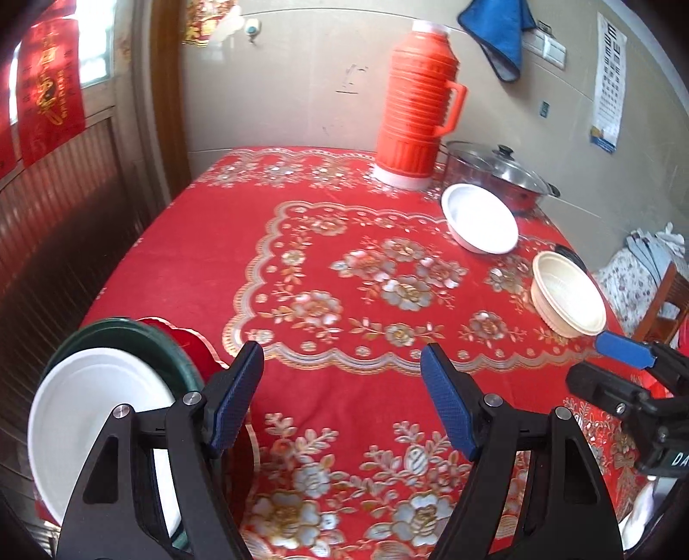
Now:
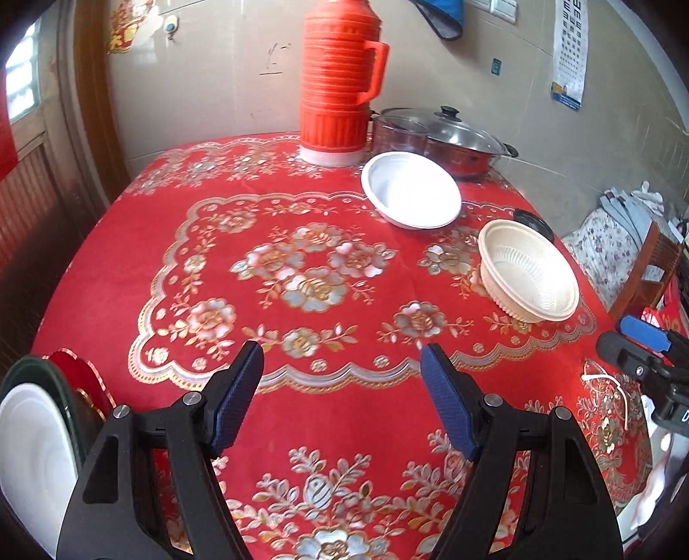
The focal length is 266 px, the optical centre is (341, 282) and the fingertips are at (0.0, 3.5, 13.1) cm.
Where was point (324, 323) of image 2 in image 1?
[417, 320]
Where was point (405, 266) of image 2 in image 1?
[475, 282]
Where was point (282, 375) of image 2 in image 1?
[387, 360]
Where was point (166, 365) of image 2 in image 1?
[270, 345]
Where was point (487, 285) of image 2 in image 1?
[537, 304]
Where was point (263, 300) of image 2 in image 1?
[365, 297]
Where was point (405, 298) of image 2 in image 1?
[476, 307]
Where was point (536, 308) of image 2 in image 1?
[577, 324]
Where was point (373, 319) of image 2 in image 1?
[455, 322]
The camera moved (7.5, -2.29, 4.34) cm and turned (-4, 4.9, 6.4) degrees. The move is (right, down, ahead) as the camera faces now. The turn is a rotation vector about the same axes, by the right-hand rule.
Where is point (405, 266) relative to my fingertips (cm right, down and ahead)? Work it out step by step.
Same point in image 1: (475, 282)
Lens distortion: too large to triangulate
Depth by eye ~ 28.7 cm
Right of the camera ~ 7.1 cm
Down from the camera ~ -1.8 cm
From the fingertips = (right, down, depth) - fingertips = (7.1, -1.8, 28.7) - (0.0, 3.5, 13.1) = (7.1, -5.3, 15.6) cm
Between the fingers? no
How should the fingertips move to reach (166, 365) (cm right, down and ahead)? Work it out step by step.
Same point in image 1: (270, 345)
Lens distortion: too large to triangulate
Depth by eye ~ 18.8 cm
Right of the camera ~ -15.4 cm
Down from the camera ~ 7.3 cm
From the fingertips = (right, down, depth) - fingertips = (-15.4, 7.3, 18.8) - (0.0, 3.5, 13.1) = (-15.4, 3.8, 5.7) cm
Between the fingers? no
